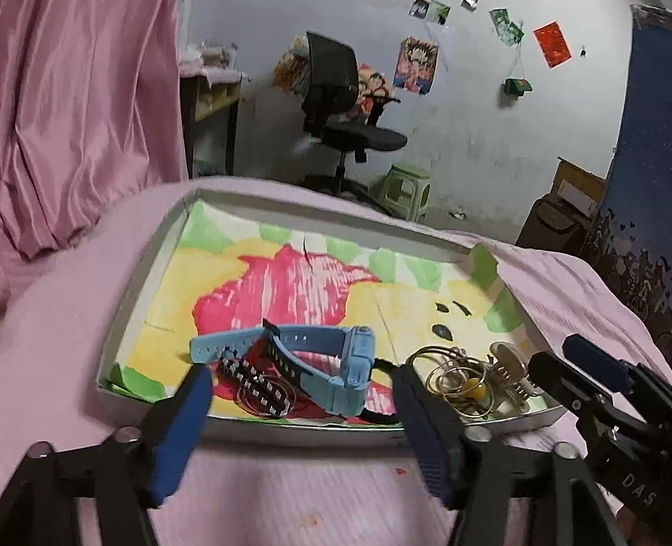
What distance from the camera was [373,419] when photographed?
0.600 feet

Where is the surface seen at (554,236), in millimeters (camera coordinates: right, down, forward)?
(1000, -174, 1251)

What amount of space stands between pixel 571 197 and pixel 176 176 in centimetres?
170.1

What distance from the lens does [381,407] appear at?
19.9 cm

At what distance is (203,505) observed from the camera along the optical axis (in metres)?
0.116

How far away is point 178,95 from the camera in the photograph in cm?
67.6

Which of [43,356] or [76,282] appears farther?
[76,282]

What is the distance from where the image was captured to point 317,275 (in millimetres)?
298

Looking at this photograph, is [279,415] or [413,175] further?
[413,175]

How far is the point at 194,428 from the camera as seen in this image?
8.1 centimetres

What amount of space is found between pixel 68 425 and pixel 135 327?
3.03 inches

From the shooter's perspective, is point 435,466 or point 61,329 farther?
point 61,329

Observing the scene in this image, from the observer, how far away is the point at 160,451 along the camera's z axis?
6.0 cm

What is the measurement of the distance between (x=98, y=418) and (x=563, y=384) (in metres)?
0.243

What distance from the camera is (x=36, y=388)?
12.2 cm

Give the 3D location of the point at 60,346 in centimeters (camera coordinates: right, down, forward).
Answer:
(-17.7, 4.7, 15.4)

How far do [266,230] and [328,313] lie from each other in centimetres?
12.6

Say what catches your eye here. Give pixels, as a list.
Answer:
- black-and-white checked band [254,385]
